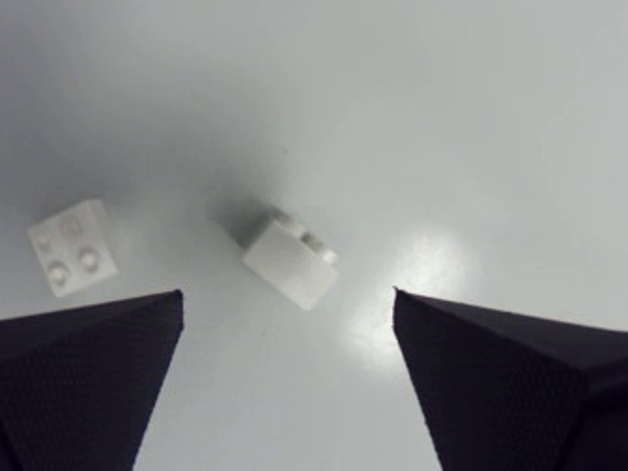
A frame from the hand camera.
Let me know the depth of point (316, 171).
It's roughly 177 millimetres from the lens.

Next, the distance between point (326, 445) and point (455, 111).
Approximately 173 millimetres.

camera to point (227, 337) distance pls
I'd estimate 181 millimetres.

